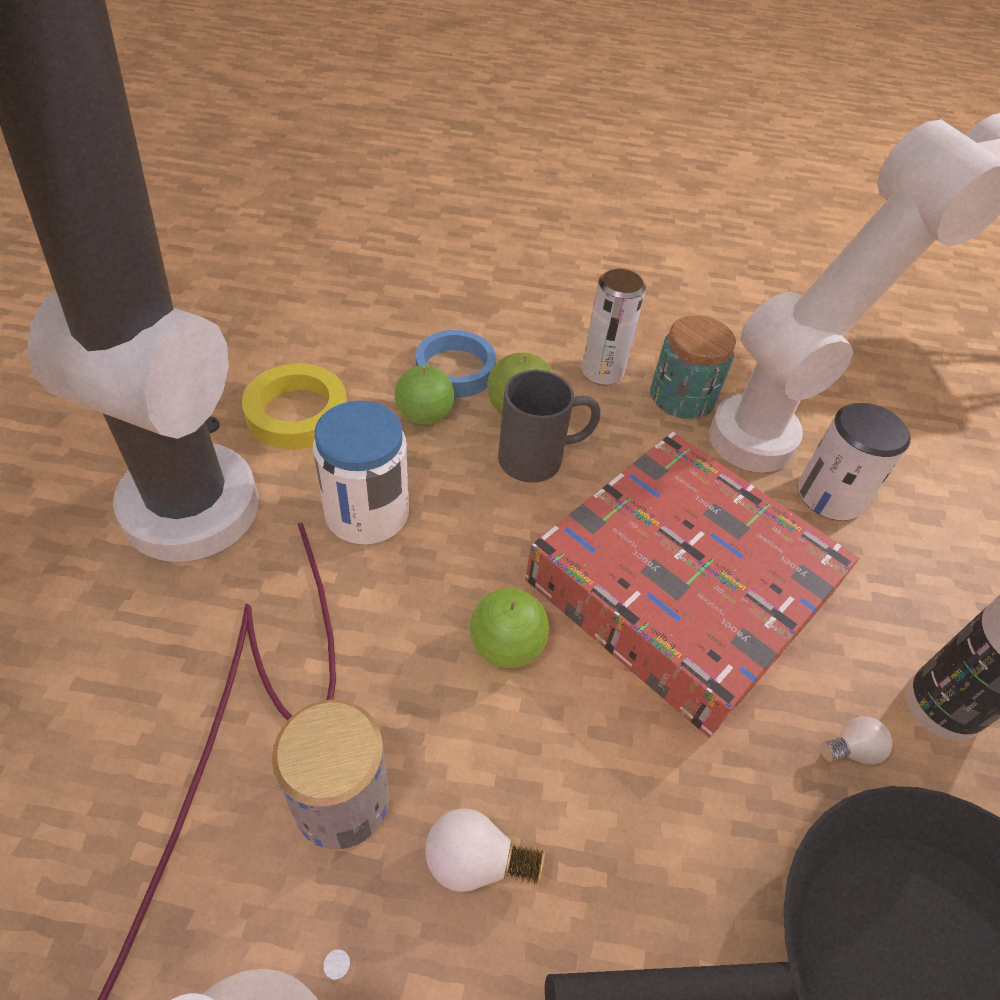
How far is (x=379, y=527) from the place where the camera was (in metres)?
0.739

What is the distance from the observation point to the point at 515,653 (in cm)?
64.6

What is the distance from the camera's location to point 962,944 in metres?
0.567

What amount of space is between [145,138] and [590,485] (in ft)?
3.161

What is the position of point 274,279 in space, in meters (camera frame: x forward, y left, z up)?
(1.023, 0.301, 0.294)

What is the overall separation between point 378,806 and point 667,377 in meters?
0.554

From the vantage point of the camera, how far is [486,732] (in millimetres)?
648

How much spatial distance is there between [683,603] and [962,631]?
22.4cm

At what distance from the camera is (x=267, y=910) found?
1.816 feet

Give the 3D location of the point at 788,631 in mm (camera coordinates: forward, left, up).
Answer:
(662, -249, -113)

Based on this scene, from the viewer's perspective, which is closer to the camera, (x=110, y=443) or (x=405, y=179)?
(x=110, y=443)

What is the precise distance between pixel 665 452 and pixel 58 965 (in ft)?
2.141

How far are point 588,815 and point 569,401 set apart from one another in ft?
1.291

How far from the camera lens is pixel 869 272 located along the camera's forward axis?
702mm

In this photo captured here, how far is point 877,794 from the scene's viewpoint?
0.594 meters

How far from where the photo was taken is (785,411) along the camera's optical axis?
2.663ft

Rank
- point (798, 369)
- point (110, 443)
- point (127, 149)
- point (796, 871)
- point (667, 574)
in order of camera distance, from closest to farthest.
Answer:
point (127, 149) < point (796, 871) < point (667, 574) < point (798, 369) < point (110, 443)

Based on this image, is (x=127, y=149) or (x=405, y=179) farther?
(x=405, y=179)

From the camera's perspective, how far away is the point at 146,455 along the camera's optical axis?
2.147ft

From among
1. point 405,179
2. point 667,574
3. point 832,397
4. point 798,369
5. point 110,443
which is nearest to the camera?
point 667,574

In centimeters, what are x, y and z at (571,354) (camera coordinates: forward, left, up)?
(96.7, -9.0, 18.3)

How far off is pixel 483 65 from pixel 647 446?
1025mm
